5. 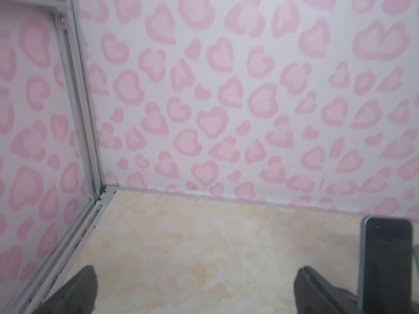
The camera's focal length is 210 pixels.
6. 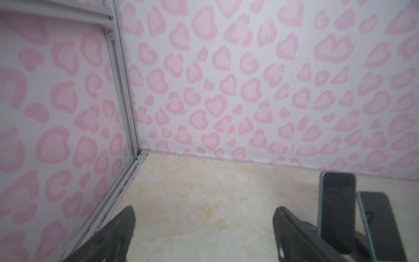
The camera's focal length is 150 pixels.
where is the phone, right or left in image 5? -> Right
